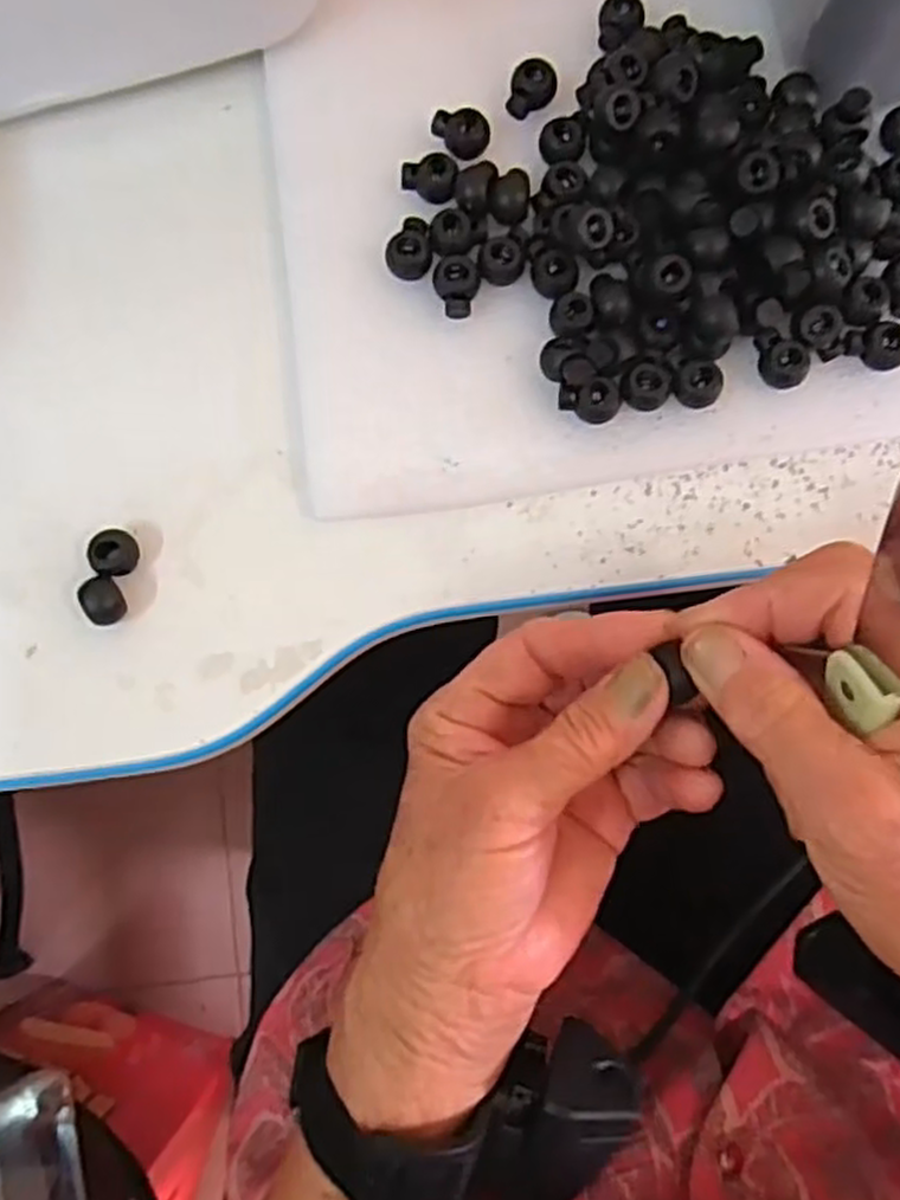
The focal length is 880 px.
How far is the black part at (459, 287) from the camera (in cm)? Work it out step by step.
Endpoints: (456, 255), (456, 320)
Physical size ≈ 2.4 cm
Size in pixels = 320 - 255 = 65 px
Depth = focal length * physical size / size in pixels = 880 * 2.4 / 65 = 32.5 cm
